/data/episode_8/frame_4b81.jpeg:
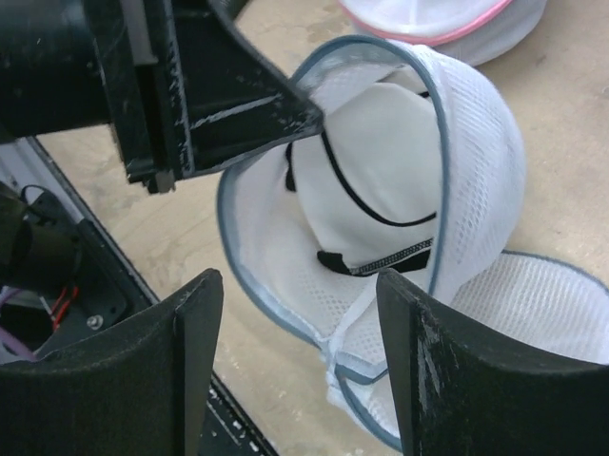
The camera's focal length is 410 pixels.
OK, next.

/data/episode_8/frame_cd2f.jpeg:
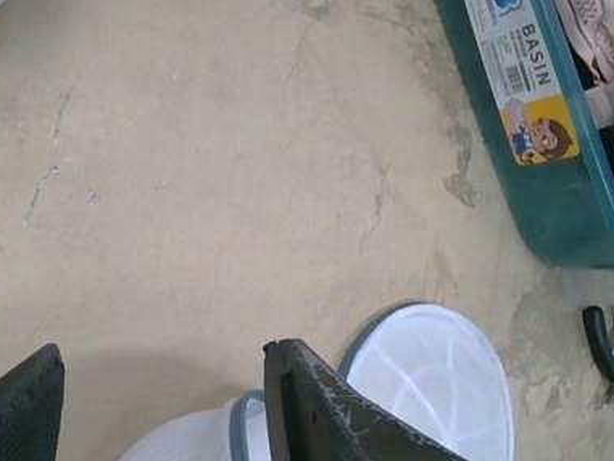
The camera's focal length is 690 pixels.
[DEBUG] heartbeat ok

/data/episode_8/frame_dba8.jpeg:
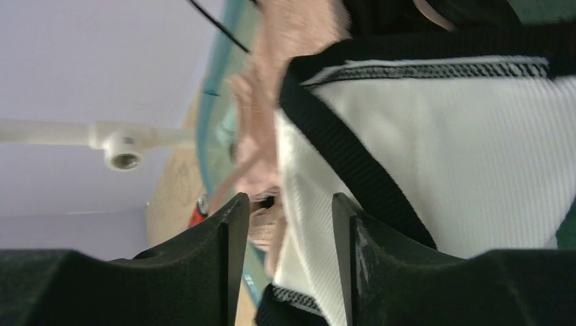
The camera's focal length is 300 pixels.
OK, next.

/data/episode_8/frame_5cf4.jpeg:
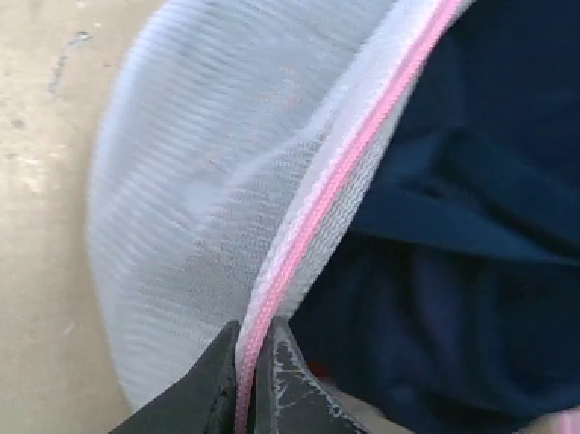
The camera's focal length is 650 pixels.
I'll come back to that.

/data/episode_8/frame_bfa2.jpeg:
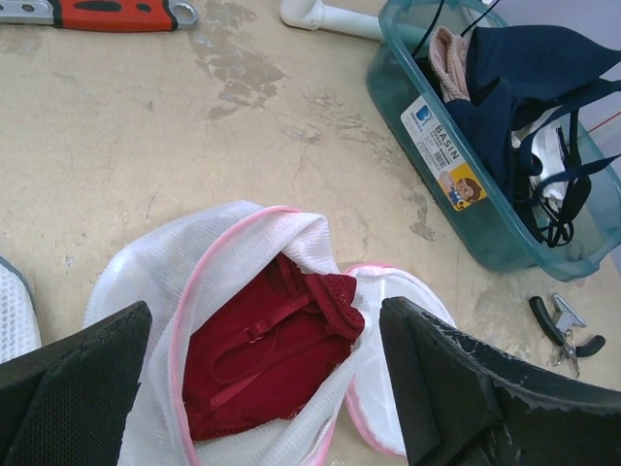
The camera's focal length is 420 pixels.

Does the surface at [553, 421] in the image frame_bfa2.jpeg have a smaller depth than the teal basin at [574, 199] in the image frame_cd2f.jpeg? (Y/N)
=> Y.
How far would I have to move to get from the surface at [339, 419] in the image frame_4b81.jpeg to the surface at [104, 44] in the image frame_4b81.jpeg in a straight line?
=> About 27.6 cm.
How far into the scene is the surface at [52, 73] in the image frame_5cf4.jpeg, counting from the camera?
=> About 22.5 cm.
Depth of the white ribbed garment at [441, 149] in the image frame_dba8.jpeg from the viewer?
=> About 11.0 cm.
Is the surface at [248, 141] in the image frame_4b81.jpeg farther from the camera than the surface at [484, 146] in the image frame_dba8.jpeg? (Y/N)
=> Y.
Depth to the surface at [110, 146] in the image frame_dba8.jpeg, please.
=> About 32.4 cm.
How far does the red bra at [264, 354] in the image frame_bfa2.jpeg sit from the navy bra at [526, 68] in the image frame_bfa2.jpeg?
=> About 42.0 cm.
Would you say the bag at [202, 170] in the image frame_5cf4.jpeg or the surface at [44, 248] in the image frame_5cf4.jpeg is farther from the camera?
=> The surface at [44, 248] in the image frame_5cf4.jpeg.
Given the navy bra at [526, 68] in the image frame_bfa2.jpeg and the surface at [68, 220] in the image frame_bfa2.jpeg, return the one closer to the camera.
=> The surface at [68, 220] in the image frame_bfa2.jpeg.
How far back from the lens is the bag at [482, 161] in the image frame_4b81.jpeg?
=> About 17.8 cm.
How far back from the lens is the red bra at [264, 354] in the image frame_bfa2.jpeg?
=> About 27.0 cm.
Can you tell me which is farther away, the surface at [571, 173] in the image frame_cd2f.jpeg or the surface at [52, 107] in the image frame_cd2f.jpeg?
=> The surface at [571, 173] in the image frame_cd2f.jpeg.
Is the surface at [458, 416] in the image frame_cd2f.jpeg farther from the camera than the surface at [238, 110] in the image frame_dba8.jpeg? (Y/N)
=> Y.
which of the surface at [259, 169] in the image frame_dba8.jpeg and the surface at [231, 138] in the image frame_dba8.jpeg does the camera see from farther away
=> The surface at [231, 138] in the image frame_dba8.jpeg.
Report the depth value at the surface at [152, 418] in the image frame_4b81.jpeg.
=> About 7.9 cm.
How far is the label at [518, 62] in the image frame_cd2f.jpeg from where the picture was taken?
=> About 46.1 cm.
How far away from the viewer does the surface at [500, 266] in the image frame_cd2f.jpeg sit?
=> About 50.1 cm.
